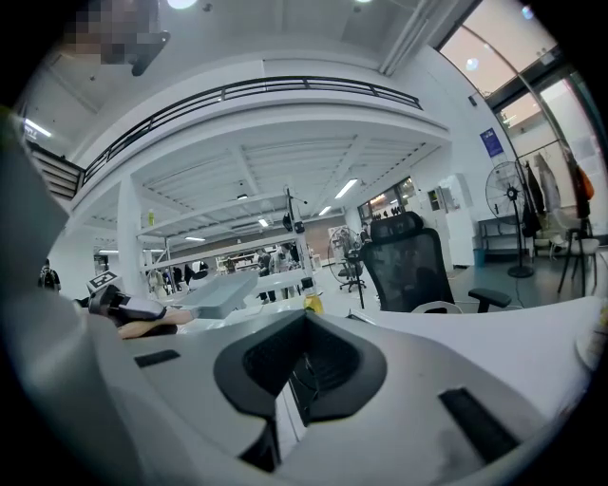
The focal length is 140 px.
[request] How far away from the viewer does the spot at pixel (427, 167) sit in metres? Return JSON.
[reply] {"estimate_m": 2.58}
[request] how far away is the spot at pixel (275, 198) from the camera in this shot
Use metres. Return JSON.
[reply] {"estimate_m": 1.49}
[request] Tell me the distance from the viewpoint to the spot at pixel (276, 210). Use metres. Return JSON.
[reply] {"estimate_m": 1.95}
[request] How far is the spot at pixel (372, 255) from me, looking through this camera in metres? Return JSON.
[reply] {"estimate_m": 0.86}
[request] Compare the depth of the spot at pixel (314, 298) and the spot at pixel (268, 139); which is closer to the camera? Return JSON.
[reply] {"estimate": "spot at pixel (314, 298)"}
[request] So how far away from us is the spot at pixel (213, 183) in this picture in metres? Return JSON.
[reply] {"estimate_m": 2.61}
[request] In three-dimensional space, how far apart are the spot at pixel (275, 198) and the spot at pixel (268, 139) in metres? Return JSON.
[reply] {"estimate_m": 0.90}
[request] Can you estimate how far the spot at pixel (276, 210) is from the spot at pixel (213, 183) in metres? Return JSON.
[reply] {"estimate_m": 1.83}
